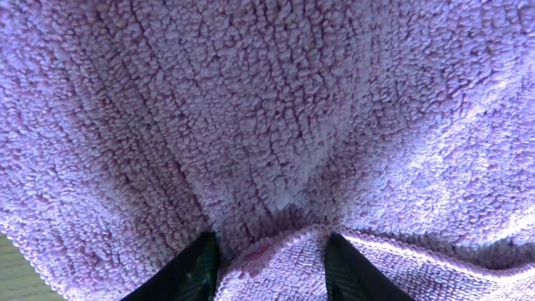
Q1. how do i move the hand so it points straight at the purple cloth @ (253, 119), left/right and up/down
In m, please. Use a full sentence.
A1. Aligning the claw with the purple cloth in the gripper's frame takes 0.003 m left and 0.048 m up.

